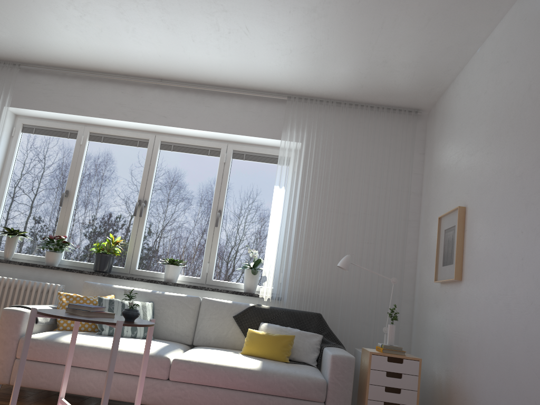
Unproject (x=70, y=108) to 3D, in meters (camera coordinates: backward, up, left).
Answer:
(-4.71, 1.02, 2.00)

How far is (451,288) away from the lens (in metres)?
3.39

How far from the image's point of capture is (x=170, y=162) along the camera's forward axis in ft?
15.9

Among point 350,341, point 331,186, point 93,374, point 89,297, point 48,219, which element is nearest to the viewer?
point 93,374

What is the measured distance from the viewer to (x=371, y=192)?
174 inches

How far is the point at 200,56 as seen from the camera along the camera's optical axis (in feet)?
13.6

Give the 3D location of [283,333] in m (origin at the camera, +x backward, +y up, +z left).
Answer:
(-3.67, -0.96, -0.11)

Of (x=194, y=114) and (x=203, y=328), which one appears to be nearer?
(x=203, y=328)

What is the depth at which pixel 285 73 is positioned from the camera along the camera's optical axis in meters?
4.22

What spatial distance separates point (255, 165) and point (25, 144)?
2.44 meters

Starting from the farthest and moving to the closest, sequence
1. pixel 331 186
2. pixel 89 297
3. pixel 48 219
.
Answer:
pixel 48 219 > pixel 331 186 > pixel 89 297

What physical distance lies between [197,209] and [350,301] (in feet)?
5.81

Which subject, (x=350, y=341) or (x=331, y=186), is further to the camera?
(x=331, y=186)

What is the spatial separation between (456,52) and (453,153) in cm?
76

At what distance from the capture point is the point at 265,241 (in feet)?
15.3

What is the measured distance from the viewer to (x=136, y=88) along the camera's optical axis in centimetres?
474

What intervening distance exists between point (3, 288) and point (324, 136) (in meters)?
3.25

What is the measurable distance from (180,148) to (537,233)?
3487mm

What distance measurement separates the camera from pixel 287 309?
13.1 feet

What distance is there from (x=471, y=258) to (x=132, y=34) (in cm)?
317

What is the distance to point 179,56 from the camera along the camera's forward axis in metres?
4.19

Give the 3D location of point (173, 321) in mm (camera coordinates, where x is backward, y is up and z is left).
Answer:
(-3882, -920, 803)

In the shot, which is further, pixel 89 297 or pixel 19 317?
pixel 89 297
